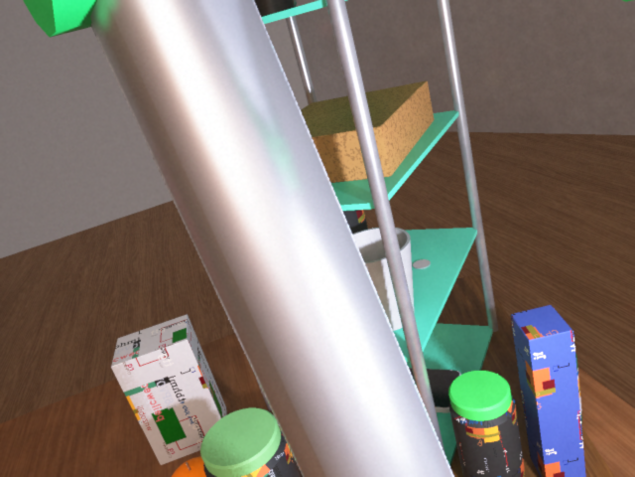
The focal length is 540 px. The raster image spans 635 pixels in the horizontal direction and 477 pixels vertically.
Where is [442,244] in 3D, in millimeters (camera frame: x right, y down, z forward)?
(161, 8, 697)

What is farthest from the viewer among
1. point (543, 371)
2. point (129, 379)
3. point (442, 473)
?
point (129, 379)

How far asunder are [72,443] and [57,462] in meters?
0.035

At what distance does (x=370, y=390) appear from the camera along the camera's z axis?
0.706ft

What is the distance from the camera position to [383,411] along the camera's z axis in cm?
21.8

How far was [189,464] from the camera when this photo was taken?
0.599m

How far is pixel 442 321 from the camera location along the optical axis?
83.0 cm

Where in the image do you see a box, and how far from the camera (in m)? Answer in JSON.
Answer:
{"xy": [169, 387], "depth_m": 0.671}

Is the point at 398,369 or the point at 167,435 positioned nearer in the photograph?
the point at 398,369

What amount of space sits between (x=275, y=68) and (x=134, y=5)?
0.179ft

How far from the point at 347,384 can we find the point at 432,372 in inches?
20.92

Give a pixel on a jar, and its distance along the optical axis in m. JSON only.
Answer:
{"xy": [485, 425], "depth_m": 0.497}

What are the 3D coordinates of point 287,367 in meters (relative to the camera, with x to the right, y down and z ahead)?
(-0.012, 0.051, 0.212)

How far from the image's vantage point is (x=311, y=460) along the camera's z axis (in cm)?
22.4

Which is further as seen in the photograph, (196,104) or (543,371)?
(543,371)

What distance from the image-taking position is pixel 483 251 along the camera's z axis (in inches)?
28.46

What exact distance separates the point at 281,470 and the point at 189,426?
0.814ft

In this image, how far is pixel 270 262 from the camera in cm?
20.3

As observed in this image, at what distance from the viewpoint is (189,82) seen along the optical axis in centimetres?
19.2
